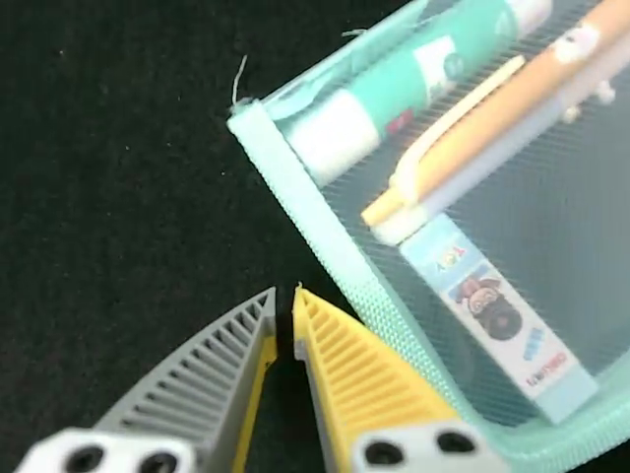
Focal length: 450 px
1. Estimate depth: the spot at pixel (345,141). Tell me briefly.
The spot at pixel (345,141) sits 13.4 cm from the camera.
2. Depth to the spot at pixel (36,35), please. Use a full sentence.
The estimated depth of the spot at pixel (36,35) from the camera is 15.1 cm.
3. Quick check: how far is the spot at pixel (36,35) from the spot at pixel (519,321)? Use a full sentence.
Measured point to point, the spot at pixel (36,35) and the spot at pixel (519,321) are 17.9 cm apart.
